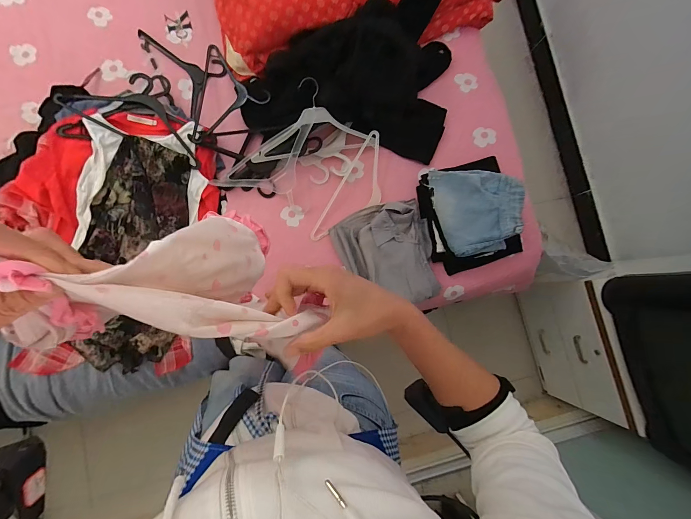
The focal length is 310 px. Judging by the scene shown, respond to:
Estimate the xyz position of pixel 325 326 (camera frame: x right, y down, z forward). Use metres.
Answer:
(-0.019, 0.064, 0.297)

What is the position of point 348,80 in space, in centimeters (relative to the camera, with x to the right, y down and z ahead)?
(0.9, -51.5, 89.3)

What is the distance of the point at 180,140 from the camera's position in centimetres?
90.7

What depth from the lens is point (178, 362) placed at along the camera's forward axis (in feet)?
2.885

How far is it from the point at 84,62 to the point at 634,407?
207.4 centimetres

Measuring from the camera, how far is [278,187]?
0.964 meters

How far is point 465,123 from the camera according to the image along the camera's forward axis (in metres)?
1.052

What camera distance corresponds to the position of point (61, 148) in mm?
829

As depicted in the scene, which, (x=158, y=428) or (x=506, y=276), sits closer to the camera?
(x=506, y=276)

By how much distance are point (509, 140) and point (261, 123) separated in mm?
821

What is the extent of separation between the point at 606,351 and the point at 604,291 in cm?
22.0

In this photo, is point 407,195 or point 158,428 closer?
point 407,195

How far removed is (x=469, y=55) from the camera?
41.42 inches

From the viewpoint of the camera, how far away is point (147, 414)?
1.279 m

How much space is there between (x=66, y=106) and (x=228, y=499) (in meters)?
1.124

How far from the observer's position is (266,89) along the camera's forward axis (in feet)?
3.150

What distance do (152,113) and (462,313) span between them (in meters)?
1.852

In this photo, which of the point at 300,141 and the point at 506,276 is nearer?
the point at 300,141

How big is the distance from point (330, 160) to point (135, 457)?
1.385 metres

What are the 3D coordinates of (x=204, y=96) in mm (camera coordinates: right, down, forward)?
(-437, -507, 963)

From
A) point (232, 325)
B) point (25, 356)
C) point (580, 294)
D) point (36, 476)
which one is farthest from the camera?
point (580, 294)

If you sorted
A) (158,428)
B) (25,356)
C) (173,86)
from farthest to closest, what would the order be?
1. (158,428)
2. (173,86)
3. (25,356)

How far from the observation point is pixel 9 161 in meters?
0.837
